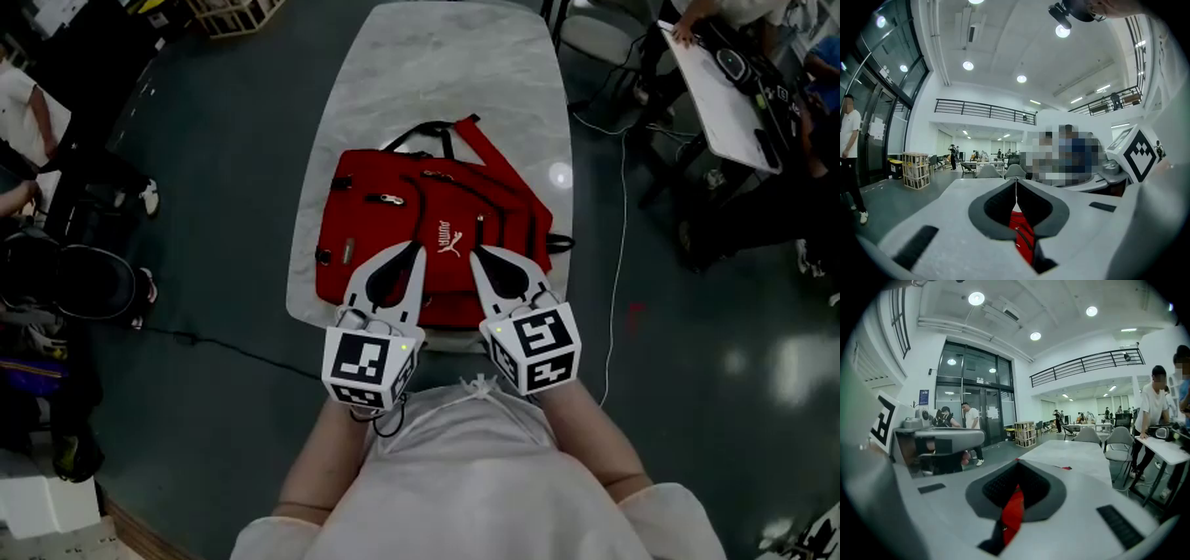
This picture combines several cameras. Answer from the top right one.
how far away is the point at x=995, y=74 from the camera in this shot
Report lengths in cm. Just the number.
358.6
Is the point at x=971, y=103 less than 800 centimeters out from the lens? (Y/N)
Y.
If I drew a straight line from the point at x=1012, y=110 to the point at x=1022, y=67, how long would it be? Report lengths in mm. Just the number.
2397
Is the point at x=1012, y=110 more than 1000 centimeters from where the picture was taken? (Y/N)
N.
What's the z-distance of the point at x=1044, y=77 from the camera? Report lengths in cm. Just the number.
383.1
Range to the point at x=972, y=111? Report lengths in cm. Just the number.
388.7
